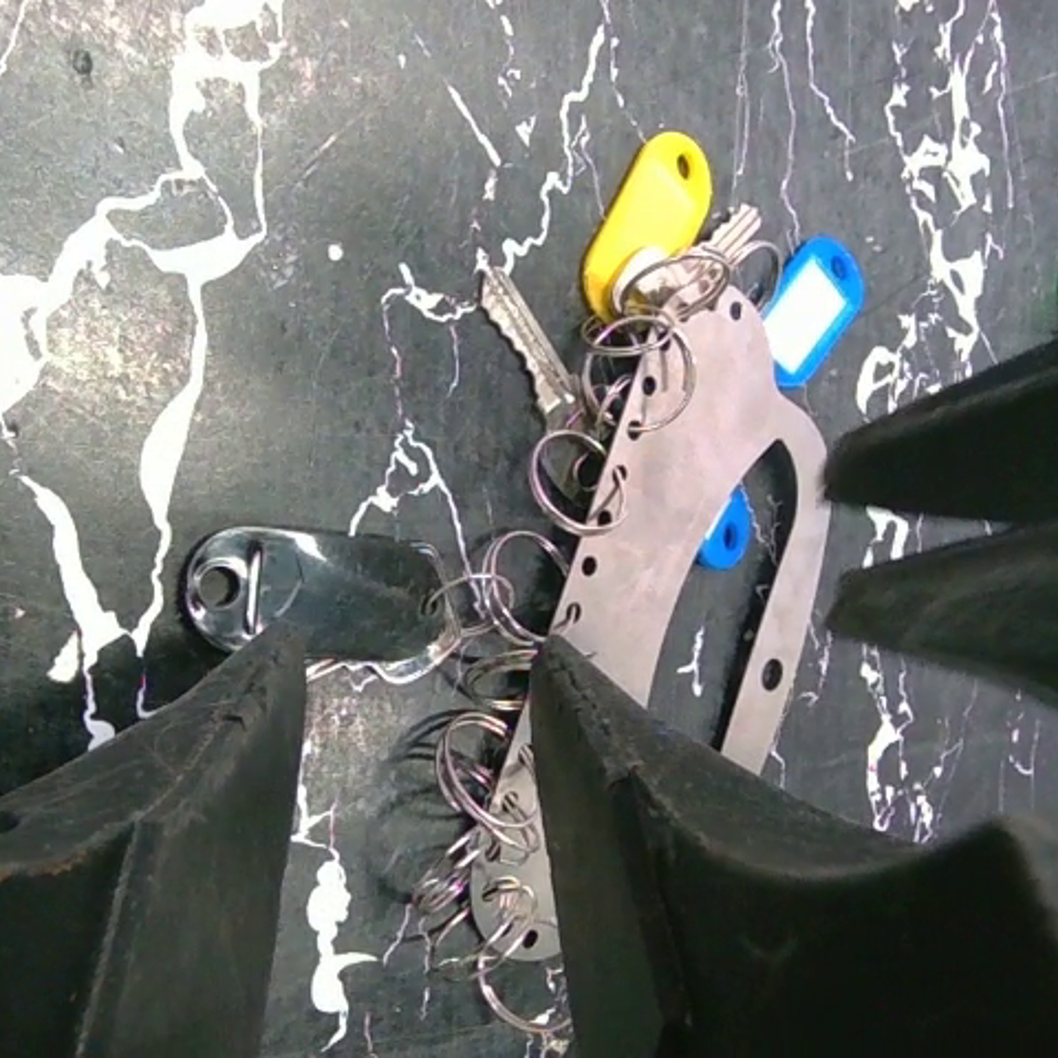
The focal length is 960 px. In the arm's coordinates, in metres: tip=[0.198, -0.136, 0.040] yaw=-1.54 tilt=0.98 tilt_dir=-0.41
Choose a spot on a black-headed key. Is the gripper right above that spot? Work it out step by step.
Black-headed key: pixel (307, 591)
Spot straight below the gripper: (335, 633)
Gap right in the picture ≈ -0.006 m
Gap up in the picture ≈ 0.008 m
Picture right, in the arm's axes = (cos(yaw), sin(yaw)) = (cos(-1.54), sin(-1.54)) = (0.031, -1.000)
Picture up, in the arm's axes = (-sin(yaw), cos(yaw)) = (1.000, 0.031)
Move = gap right × picture right + gap up × picture up = -0.006 × (0.031, -1.000) + 0.008 × (1.000, 0.031) = (0.008, 0.006) m
Goal = tip + move = (0.198, -0.136) + (0.008, 0.006) = (0.206, -0.130) m
Distance to move = √(0.008² + 0.006²) = 0.010 m
Lined up (within 0.02 m)? 0.010 < 0.02, so yes
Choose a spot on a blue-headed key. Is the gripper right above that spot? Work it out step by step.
Blue-headed key: pixel (814, 309)
Spot straight below the gripper: (335, 633)
Gap right in the picture ≈ 0.130 m
Gap up in the picture ≈ 0.072 m
Picture right, in the arm's axes = (cos(yaw), sin(yaw)) = (cos(-1.54), sin(-1.54)) = (0.031, -1.000)
Picture up, in the arm's axes = (-sin(yaw), cos(yaw)) = (1.000, 0.031)
Move = gap right × picture right + gap up × picture up = 0.130 × (0.031, -1.000) + 0.072 × (1.000, 0.031) = (0.076, -0.128) m
Goal = tip + move = (0.198, -0.136) + (0.076, -0.128) = (0.274, -0.264) m
Distance to move = √(0.076² + (-0.128)²) = 0.149 m
Lined up (within 0.02 m)? 0.149 ≥ 0.02, so no
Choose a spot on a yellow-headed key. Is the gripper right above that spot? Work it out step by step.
Yellow-headed key: pixel (649, 197)
Spot straight below the gripper: (335, 633)
Gap right in the picture ≈ 0.074 m
Gap up in the picture ≈ 0.090 m
Picture right, in the arm's axes = (cos(yaw), sin(yaw)) = (cos(-1.54), sin(-1.54)) = (0.031, -1.000)
Picture up, in the arm's axes = (-sin(yaw), cos(yaw)) = (1.000, 0.031)
Move = gap right × picture right + gap up × picture up = 0.074 × (0.031, -1.000) + 0.090 × (1.000, 0.031) = (0.092, -0.071) m
Goal = tip + move = (0.198, -0.136) + (0.092, -0.071) = (0.290, -0.207) m
Distance to move = √(0.092² + (-0.071)²) = 0.116 m
Lined up (within 0.02 m)? 0.116 ≥ 0.02, so no
